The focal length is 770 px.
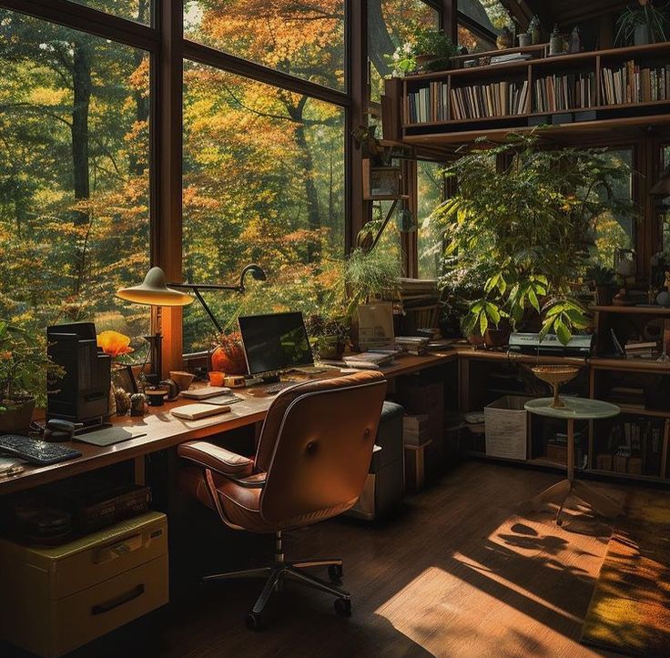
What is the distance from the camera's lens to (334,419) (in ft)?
9.23

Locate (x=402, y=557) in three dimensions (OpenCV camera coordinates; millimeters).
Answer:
(321, 1080, 3619)

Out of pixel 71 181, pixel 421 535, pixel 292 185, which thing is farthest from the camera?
pixel 292 185

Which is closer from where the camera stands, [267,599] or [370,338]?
[267,599]

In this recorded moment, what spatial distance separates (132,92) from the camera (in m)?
3.58

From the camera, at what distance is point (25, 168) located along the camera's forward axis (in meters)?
3.10

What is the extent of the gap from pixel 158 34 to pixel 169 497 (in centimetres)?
227

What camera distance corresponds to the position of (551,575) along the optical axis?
11.3 ft

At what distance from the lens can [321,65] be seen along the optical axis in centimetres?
501

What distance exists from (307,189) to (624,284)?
7.57ft

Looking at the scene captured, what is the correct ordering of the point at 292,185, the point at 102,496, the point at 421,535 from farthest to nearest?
the point at 292,185 > the point at 421,535 > the point at 102,496

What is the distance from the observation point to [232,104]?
13.9 feet

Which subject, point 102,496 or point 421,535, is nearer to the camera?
point 102,496

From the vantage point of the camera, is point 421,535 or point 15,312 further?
point 421,535

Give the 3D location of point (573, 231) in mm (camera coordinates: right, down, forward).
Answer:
(1540, -630, 4953)

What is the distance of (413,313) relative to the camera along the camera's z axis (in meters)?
5.61

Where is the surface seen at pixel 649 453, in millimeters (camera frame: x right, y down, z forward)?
(2036, 807, 4957)

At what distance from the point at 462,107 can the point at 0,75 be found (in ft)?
10.4

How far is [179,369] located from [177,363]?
4 centimetres

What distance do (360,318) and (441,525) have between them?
144cm

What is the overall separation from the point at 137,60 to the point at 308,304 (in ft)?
5.99

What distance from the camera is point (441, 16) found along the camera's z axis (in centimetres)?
634

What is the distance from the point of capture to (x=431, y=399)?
5055 mm
